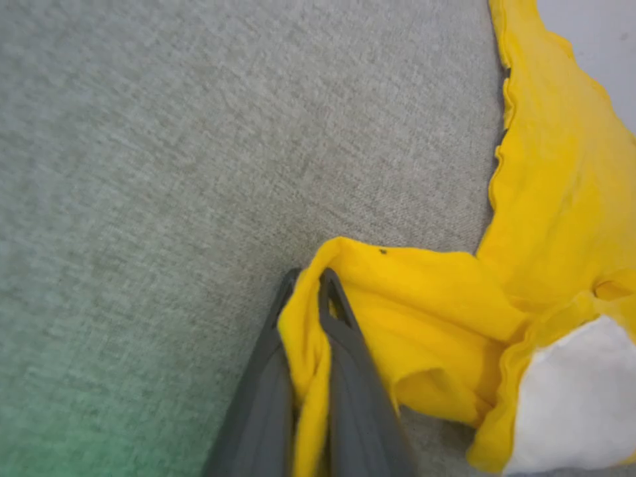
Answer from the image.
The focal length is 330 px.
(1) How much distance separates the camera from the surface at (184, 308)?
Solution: 3.2 inches
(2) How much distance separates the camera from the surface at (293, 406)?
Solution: 2.5 inches
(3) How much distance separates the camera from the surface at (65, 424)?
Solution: 2.8 inches
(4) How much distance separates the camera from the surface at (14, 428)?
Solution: 2.7 inches
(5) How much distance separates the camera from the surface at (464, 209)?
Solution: 4.9 inches
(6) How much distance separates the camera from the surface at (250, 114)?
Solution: 3.7 inches
